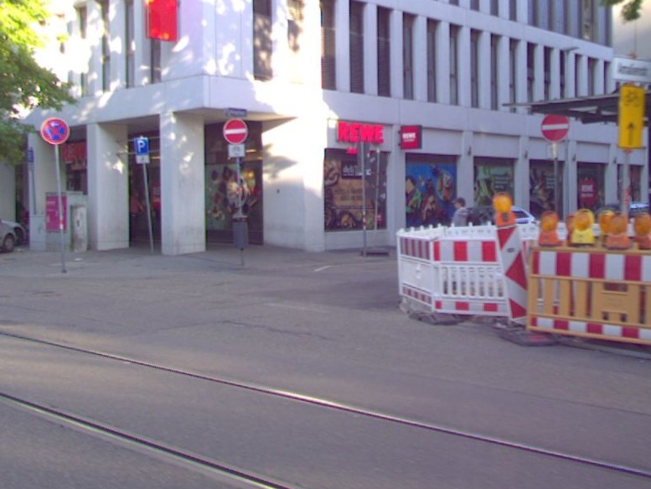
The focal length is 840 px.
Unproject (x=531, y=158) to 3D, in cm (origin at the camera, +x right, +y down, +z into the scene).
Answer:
(822, -330, 3273)

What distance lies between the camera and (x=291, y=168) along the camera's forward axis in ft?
80.3

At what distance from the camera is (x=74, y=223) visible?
83.9 ft

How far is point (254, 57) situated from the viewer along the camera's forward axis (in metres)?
23.1

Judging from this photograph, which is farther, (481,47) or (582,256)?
(481,47)

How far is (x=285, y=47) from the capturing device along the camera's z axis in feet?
77.1

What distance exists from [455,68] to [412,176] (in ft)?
14.8

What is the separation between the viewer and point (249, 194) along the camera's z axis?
26.2 meters

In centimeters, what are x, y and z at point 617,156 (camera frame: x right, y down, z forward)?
(1345, -395, 3764)

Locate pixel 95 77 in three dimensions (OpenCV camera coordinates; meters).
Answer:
(-6.92, -4.94, 25.67)

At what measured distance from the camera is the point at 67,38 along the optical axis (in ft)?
82.0

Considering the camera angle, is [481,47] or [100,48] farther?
[481,47]

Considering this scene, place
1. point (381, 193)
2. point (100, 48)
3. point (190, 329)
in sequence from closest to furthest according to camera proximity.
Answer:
point (190, 329) → point (381, 193) → point (100, 48)

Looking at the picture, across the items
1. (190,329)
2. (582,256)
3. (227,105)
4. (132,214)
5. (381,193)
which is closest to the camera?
(582,256)

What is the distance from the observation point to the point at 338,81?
2510cm

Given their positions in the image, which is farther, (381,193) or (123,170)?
(123,170)

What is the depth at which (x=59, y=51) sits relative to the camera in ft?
90.6

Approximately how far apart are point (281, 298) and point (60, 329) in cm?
401

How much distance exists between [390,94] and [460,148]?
3.97m

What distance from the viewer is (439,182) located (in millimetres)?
29052

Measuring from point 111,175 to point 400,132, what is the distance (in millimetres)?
9109

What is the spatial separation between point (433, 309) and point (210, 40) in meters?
11.6

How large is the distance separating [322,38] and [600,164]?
682 inches
